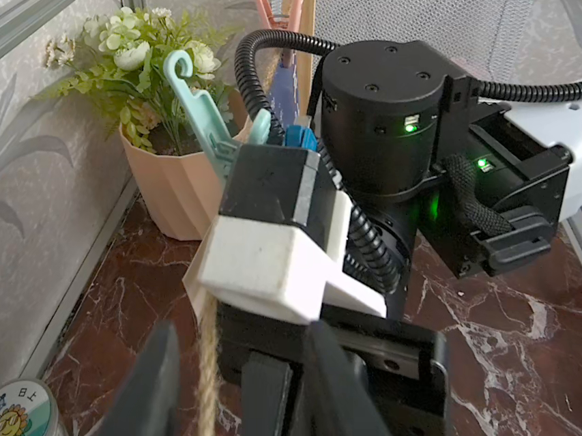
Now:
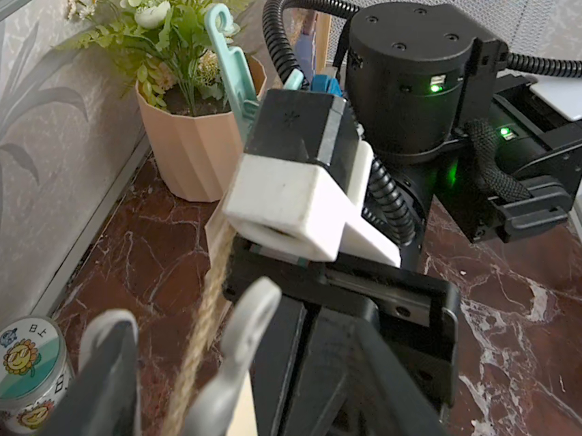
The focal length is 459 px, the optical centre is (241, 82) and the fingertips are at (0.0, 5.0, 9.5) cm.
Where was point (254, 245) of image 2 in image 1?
[236, 308]
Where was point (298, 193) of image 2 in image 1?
[275, 258]
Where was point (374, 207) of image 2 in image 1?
[356, 255]
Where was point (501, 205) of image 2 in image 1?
[484, 240]
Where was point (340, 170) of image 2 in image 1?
[317, 227]
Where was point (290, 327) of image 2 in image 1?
[276, 392]
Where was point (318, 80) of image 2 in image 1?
[293, 131]
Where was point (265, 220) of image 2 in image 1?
[242, 288]
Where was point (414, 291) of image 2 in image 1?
[401, 342]
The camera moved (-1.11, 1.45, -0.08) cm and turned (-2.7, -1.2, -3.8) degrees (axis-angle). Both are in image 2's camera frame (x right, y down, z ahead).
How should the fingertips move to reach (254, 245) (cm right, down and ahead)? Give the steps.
In image 1: (236, 308)
Lens distortion: small, but non-square pixels can throw off triangulation
Depth by eye ≈ 21.2 cm
Right of the camera ≈ 0.6 cm
Down from the camera ≈ 7.1 cm
From the fingertips = (right, down, depth) - fingertips = (0.6, 7.1, 21.2) - (0.0, 5.0, 9.5) = (0.6, 2.1, 11.7) cm
Between the fingers? no
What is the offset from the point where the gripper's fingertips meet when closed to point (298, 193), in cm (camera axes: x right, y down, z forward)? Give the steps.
In image 1: (275, 258)
Lens distortion: small, but non-square pixels can throw off triangulation
Depth by eye ≈ 13.9 cm
Right of the camera ≈ 1.7 cm
Down from the camera ≈ 3.2 cm
From the fingertips = (right, down, depth) - fingertips = (1.7, 3.2, 13.9) - (0.0, 5.0, 9.5) = (1.7, -1.8, 4.4) cm
Between the fingers? no
